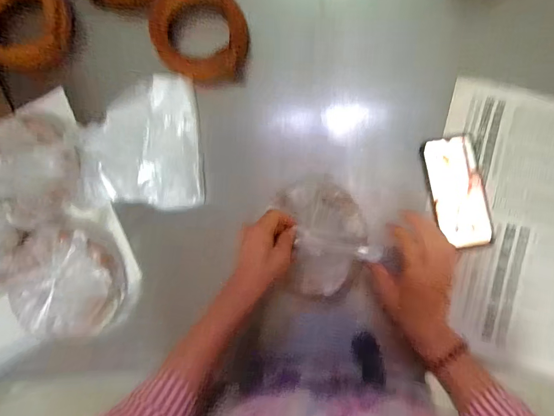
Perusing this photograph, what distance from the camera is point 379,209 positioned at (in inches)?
20.79

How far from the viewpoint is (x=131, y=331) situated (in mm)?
586

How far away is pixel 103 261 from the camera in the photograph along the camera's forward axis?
0.539m

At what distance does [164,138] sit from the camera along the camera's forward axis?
583 mm

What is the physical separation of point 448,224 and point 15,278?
63.7cm

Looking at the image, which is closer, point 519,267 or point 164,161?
point 519,267

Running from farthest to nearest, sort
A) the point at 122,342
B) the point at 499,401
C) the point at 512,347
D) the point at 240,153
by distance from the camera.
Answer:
the point at 240,153, the point at 122,342, the point at 512,347, the point at 499,401

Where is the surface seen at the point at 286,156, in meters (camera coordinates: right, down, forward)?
(0.019, -0.098, 0.679)

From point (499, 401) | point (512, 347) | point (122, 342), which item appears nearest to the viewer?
point (499, 401)

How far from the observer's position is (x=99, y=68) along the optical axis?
0.667m

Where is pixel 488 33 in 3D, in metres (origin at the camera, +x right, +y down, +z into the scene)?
(0.495, -0.406, 0.795)

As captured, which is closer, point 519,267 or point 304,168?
point 519,267

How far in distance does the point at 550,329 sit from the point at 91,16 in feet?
2.910

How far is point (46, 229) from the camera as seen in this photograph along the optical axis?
0.549m

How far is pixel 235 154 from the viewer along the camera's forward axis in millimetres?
649

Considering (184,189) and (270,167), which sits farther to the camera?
(270,167)

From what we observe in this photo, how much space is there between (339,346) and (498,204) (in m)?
0.313

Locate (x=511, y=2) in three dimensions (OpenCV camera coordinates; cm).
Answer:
(51.2, -44.7, 73.9)

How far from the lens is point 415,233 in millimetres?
421

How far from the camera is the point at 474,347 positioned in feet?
1.582

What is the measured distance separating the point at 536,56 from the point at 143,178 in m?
0.853

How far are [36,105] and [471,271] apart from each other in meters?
0.730

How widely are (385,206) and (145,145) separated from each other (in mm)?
390
